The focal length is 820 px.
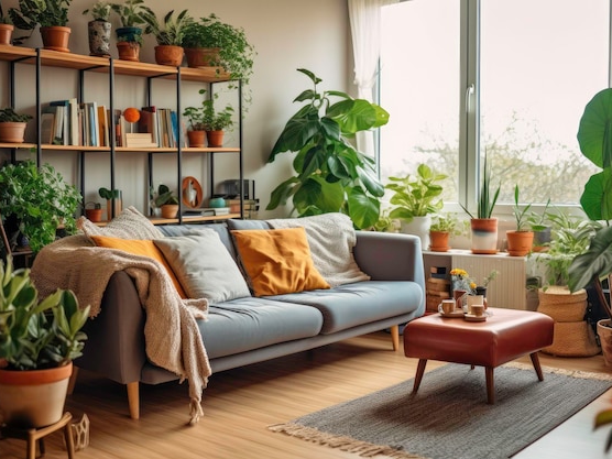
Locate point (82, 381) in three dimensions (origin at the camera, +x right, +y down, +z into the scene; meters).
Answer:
(-1.17, 0.80, 4.33)

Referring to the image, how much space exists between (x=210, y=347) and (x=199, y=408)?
0.28 metres

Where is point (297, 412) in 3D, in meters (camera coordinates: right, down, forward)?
(-0.04, 0.84, 3.79)

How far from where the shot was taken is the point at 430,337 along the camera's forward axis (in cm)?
395

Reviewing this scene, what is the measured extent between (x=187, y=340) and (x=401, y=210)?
2.65 m

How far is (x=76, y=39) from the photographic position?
15.8 ft

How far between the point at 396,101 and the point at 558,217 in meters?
1.69

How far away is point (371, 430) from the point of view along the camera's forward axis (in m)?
3.48

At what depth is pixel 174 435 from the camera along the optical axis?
3.47 m

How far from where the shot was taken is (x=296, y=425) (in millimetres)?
3559

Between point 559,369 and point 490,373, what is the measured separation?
913 millimetres

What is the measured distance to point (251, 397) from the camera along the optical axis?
4042mm

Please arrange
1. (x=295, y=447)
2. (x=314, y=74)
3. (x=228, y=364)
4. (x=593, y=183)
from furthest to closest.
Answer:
1. (x=314, y=74)
2. (x=593, y=183)
3. (x=228, y=364)
4. (x=295, y=447)

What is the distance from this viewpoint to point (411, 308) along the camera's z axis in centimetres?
498

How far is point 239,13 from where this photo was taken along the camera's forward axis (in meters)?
5.74

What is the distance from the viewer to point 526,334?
4025mm

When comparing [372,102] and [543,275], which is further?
[372,102]

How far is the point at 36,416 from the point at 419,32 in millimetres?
4440

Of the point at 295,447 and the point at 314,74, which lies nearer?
the point at 295,447

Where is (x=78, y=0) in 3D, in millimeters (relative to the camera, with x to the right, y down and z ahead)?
(-1327, -1337, 4821)

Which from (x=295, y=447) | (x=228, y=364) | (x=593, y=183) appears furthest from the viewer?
(x=593, y=183)

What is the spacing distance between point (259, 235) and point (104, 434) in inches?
66.5

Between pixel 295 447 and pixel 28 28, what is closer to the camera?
pixel 295 447
